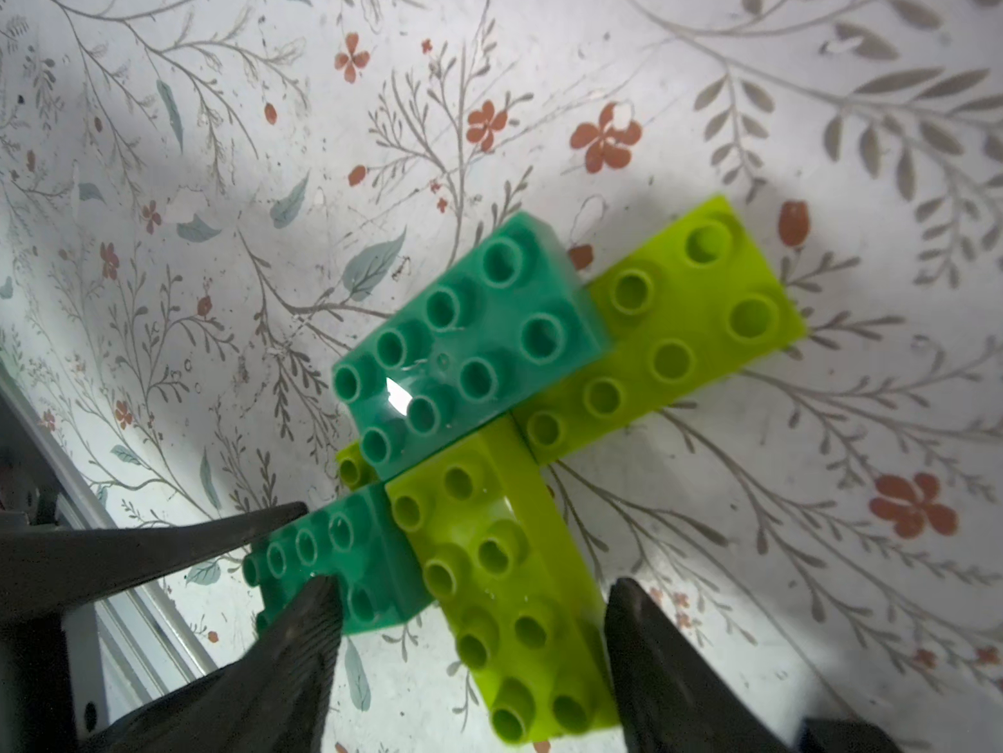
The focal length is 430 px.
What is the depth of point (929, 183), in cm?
8.8
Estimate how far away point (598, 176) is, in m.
0.116
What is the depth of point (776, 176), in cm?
9.9
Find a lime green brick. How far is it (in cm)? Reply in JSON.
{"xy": [531, 674], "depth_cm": 9.2}
